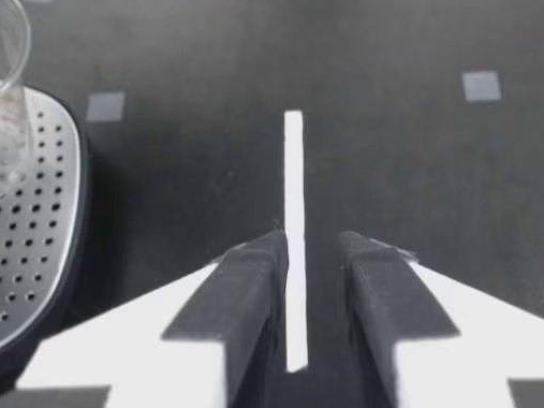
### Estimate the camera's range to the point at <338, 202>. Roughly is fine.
14 inches

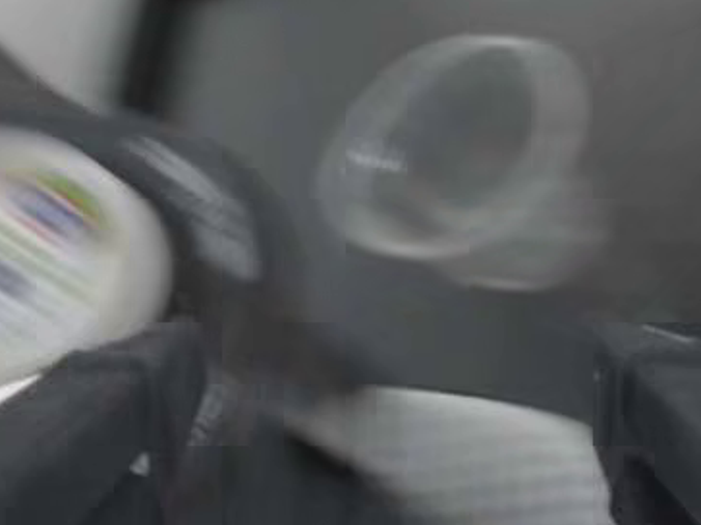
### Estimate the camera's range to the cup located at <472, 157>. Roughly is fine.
19 inches

